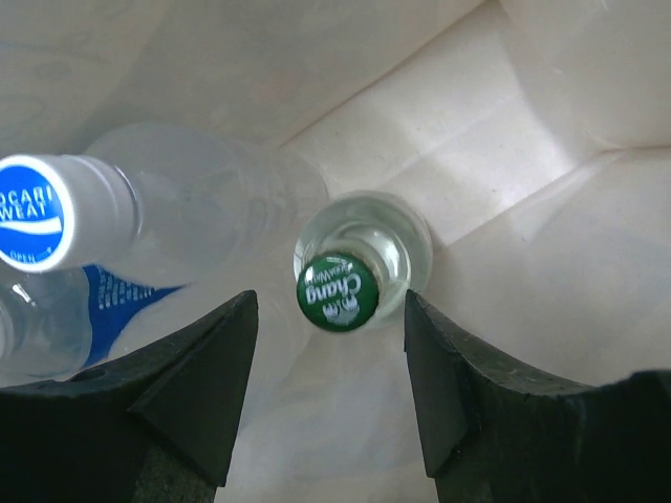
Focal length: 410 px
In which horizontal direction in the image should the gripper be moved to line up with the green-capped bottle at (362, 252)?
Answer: right
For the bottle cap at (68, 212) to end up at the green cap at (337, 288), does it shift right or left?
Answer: right
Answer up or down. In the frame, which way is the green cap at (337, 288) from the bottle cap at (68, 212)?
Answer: down
